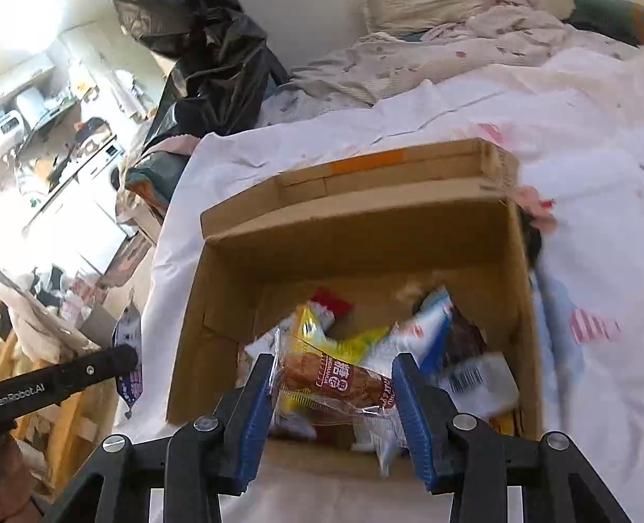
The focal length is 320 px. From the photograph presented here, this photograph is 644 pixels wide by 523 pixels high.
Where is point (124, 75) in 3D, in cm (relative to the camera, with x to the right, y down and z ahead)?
(-196.9, -187.7, 237.9)

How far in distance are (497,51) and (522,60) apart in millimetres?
72

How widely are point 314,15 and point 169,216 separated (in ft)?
4.159

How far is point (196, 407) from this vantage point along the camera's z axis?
0.915 ft

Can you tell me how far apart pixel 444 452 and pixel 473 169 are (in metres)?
0.373

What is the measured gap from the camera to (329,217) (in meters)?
0.265

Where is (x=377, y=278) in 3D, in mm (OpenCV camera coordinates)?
(58, 18, 336)

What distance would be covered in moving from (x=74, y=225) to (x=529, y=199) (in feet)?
9.348

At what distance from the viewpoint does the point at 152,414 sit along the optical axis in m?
0.373

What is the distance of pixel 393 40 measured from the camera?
3.290ft

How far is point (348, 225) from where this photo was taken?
271 mm

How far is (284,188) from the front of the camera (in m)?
0.466

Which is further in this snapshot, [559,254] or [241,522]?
[559,254]

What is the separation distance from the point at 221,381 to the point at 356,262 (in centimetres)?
19.2

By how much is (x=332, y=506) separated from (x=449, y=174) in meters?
0.391

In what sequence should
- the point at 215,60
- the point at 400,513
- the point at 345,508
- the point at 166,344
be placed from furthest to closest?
the point at 215,60, the point at 166,344, the point at 345,508, the point at 400,513

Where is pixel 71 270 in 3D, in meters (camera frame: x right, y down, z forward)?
(-1.939, 0.035, 1.945)

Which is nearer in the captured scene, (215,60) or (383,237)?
(383,237)

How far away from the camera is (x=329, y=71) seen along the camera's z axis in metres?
1.105

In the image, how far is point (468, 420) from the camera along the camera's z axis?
72 mm

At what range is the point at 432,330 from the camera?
0.730ft

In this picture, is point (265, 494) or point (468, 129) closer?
point (265, 494)

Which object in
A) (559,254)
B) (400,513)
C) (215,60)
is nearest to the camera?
(400,513)
